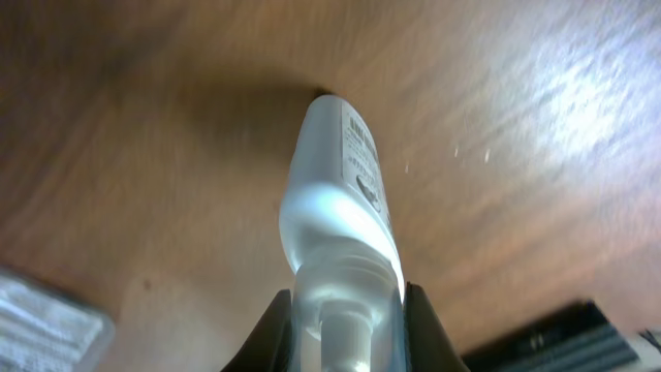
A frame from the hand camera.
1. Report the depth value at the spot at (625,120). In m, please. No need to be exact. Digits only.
0.18
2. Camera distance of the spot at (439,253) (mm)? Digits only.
227
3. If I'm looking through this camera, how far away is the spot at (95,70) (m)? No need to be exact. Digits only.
0.17
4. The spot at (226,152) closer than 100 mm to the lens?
No
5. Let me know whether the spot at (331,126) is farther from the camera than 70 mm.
Yes
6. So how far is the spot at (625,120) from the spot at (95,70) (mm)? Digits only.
279
